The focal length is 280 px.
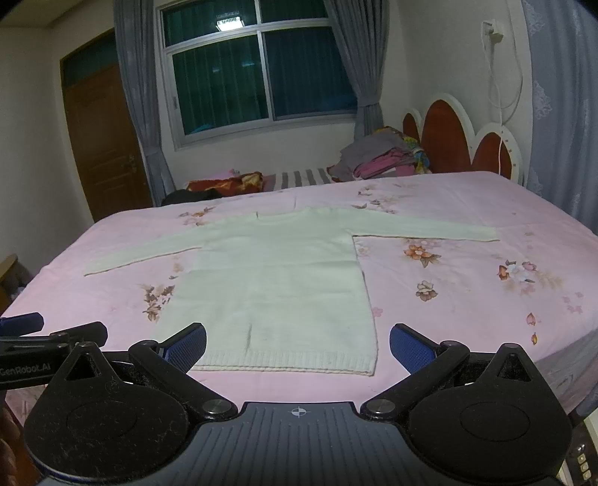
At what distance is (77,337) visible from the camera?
0.808 feet

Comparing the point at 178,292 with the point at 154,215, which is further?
the point at 154,215

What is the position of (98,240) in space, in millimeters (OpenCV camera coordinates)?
(-716, -64, 796)

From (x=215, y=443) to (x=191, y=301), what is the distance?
0.480 m

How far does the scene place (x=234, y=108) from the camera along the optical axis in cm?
208.5

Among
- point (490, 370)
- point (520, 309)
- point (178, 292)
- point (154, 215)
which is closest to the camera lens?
point (490, 370)

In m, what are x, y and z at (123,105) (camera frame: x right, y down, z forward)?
(-1.593, -1.368, 1.846)

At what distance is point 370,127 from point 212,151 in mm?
1364

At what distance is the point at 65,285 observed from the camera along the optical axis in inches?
22.51

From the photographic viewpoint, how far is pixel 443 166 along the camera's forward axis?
1.574 meters

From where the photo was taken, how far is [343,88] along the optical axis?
2.034 m

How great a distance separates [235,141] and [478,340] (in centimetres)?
230.1

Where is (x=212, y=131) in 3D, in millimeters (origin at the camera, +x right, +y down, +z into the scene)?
(-760, -1087, 2133)

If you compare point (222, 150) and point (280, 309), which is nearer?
point (280, 309)

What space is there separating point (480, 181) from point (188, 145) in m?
2.212

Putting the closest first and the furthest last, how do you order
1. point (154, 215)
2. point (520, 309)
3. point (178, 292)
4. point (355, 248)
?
1. point (520, 309)
2. point (178, 292)
3. point (355, 248)
4. point (154, 215)

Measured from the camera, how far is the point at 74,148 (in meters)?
1.963

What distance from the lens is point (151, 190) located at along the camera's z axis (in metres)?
2.161

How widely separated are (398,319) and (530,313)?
0.240 metres

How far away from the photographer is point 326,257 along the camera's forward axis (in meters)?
0.566

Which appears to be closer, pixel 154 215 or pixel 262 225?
pixel 262 225

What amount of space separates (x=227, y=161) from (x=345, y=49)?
4.564 feet

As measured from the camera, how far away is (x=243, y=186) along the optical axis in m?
1.696
